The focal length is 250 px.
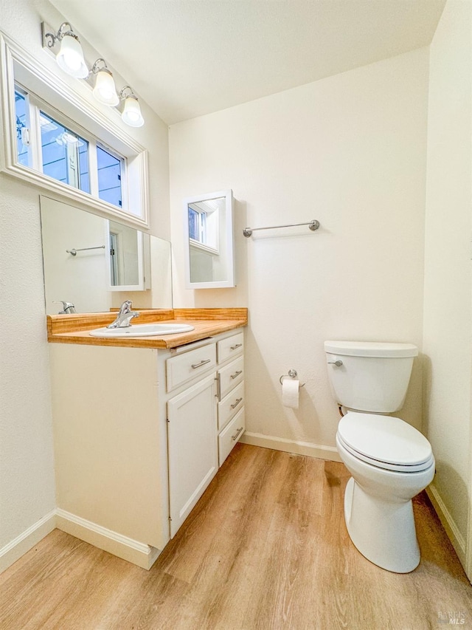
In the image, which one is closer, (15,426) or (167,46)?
(15,426)

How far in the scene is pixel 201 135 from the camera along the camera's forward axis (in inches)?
70.3

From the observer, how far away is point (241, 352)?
5.49ft

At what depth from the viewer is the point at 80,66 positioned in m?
1.10

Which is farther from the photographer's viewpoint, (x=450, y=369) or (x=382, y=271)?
(x=382, y=271)

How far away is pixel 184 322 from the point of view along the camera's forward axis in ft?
5.89

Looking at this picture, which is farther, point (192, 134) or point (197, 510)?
point (192, 134)

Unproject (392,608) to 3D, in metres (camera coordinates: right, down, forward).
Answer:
(0.51, 0.95, 0.81)

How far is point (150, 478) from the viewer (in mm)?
914

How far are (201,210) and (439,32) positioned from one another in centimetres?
147

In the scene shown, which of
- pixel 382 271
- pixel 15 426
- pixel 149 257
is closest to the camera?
pixel 15 426

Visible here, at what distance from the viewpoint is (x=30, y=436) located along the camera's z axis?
105 cm

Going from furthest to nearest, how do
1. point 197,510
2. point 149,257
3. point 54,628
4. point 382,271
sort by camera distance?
1. point 149,257
2. point 382,271
3. point 197,510
4. point 54,628

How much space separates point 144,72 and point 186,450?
6.68ft

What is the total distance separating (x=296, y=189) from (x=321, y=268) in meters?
0.53

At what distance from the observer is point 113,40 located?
1264mm

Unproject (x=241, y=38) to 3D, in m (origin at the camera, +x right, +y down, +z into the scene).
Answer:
(0.03, -1.40, 1.26)

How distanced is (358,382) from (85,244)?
160cm

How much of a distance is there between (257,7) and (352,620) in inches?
94.0

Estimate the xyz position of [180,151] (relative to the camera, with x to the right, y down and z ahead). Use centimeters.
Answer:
(-41, -122, 186)

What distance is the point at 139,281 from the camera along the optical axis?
1.65 m

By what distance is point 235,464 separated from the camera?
155 cm

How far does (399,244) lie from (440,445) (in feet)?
3.37
